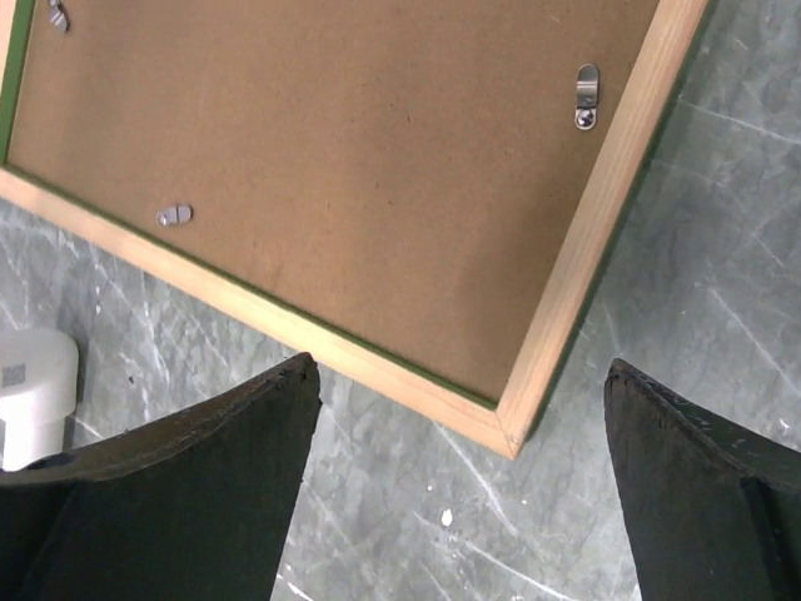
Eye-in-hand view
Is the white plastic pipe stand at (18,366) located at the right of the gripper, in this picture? No.
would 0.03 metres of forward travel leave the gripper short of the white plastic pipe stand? Yes.
